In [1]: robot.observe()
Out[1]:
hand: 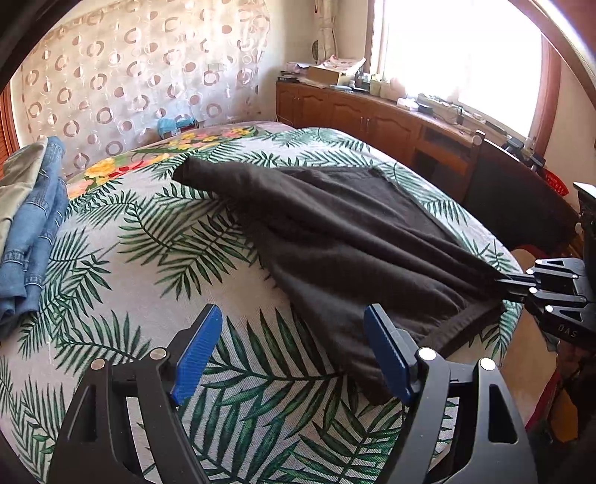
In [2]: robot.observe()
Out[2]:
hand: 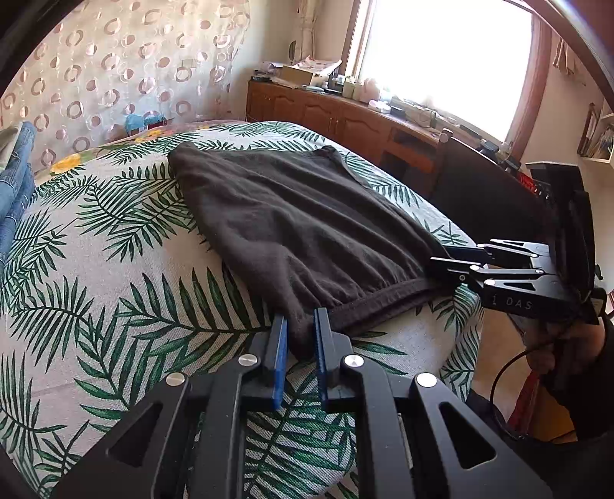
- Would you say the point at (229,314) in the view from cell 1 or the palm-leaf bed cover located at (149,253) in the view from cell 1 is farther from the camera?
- The palm-leaf bed cover located at (149,253) in the view from cell 1
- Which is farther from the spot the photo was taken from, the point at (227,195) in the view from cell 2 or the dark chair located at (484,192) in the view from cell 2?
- The dark chair located at (484,192) in the view from cell 2
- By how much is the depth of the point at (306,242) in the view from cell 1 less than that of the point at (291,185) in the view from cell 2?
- 4.6cm
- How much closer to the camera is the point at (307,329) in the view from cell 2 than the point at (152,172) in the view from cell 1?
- 15.6cm
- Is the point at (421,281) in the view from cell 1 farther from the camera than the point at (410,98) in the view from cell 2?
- No
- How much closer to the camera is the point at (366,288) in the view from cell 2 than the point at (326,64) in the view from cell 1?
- 127.0cm
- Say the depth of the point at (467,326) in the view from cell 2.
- 16.1cm
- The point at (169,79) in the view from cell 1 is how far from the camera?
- 125.3cm
